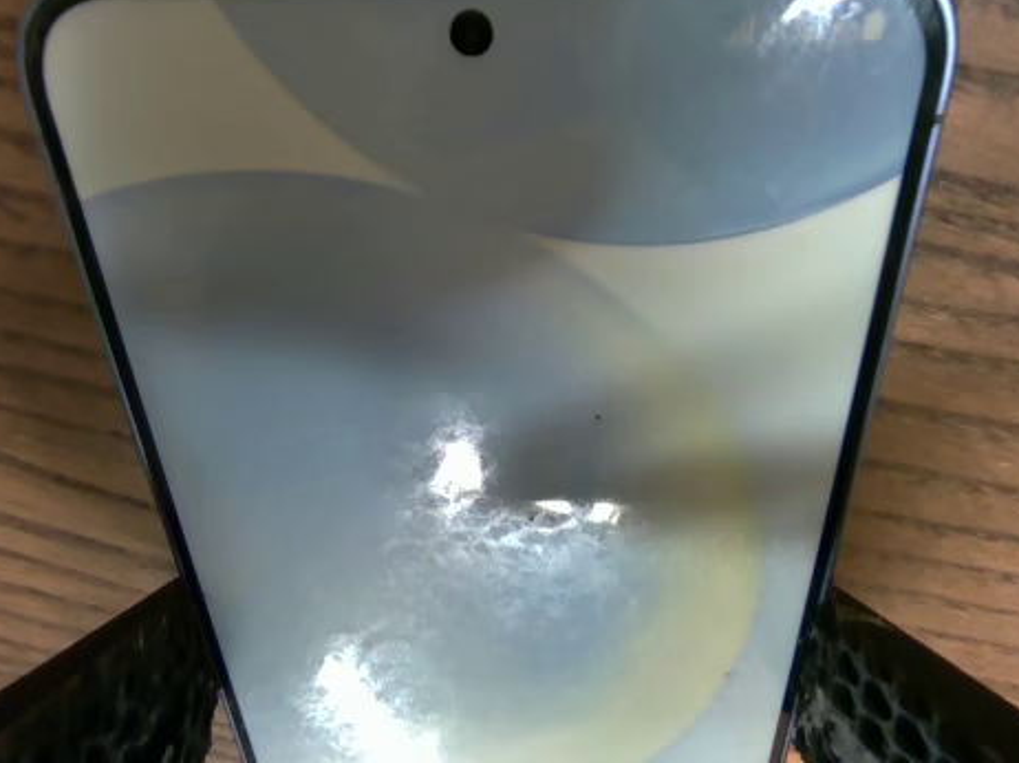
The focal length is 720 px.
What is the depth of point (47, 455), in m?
0.085
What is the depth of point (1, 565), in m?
0.094
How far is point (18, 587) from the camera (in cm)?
9.6
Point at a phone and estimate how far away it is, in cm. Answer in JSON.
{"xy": [497, 210], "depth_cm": 6.4}
